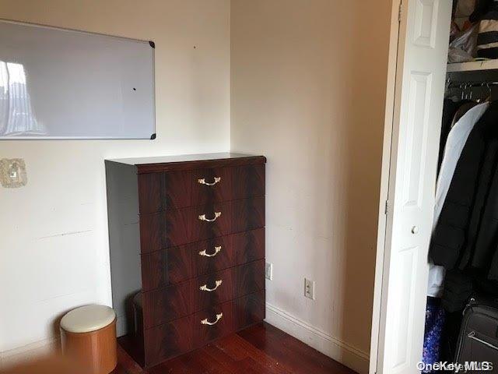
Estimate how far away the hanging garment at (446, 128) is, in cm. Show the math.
Opposite edges: (447, 97), (438, 173)
True size ≈ 36.3 cm
Size in the image = √((447 - 438)² + (173 - 97)²) = 77 px
Focal length ≈ 410 px
Depth = focal length × true size / size in the image = 410 × 36.3 / 77 = 193.3 cm
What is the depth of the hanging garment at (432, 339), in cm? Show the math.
Opposite edges: (436, 297), (430, 373)
True size ≈ 38.9 cm
Size in the image = √((436 - 430)² + (373 - 297)²) = 76 px
Depth = focal length × true size / size in the image = 410 × 38.9 / 76 = 209.9 cm
